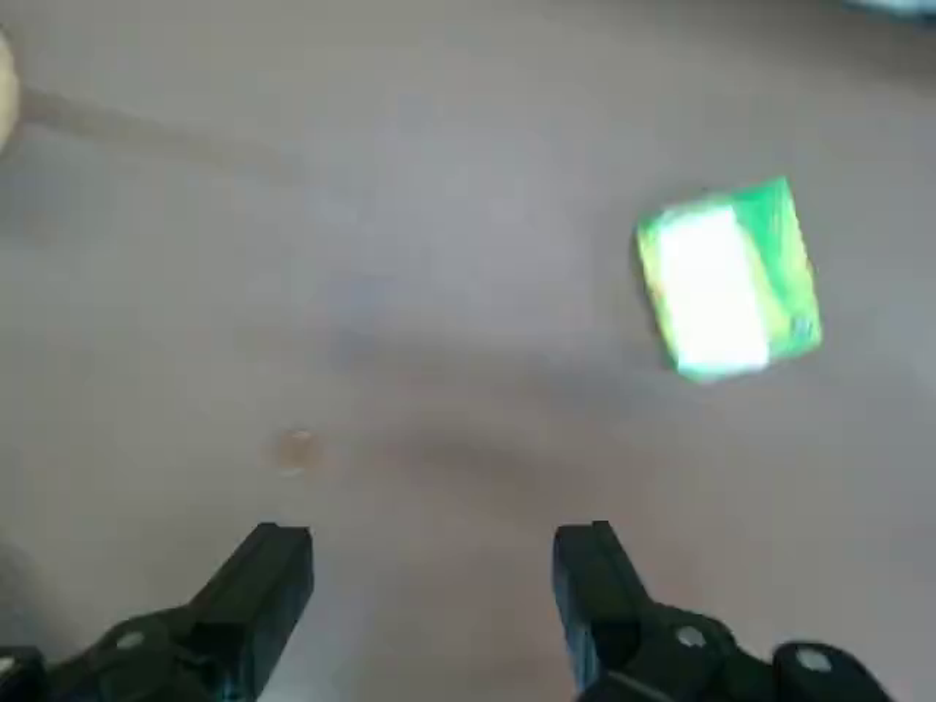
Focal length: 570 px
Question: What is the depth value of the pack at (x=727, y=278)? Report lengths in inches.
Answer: 16.3 inches

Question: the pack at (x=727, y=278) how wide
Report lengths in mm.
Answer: 123 millimeters

